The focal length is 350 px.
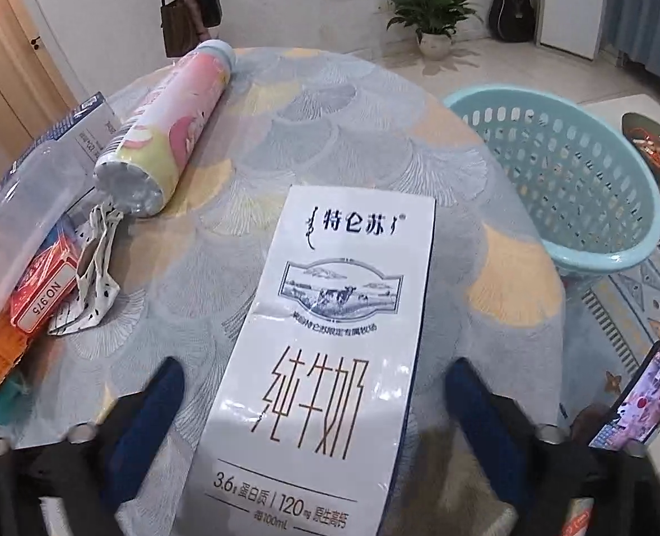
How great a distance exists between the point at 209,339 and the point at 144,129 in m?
0.119

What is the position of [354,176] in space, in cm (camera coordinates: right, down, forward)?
(1.3, -4.7, 17.3)

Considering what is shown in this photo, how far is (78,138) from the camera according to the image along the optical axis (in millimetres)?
185

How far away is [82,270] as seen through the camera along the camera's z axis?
0.504 feet

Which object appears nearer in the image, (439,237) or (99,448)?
(99,448)

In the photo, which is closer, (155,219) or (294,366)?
(294,366)

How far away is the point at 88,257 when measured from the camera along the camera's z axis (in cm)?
15.7

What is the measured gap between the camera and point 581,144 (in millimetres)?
330

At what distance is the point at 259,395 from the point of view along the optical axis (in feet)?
0.291

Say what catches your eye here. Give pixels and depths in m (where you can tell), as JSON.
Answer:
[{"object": "pale-blue basket", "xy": [595, 250]}, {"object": "bench", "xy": [348, 143], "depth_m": 0.187}, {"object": "white milk carton", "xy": [320, 373], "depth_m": 0.091}]

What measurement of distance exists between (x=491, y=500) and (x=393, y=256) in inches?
3.61

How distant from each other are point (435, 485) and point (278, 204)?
0.471 feet

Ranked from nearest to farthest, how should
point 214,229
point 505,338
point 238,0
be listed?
point 505,338 < point 214,229 < point 238,0

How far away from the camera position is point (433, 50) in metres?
1.592

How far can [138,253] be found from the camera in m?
0.172

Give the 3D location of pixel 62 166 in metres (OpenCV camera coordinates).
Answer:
(-0.179, -0.070, 0.173)

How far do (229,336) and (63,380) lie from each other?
0.106 m

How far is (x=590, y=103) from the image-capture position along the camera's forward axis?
1.351 metres
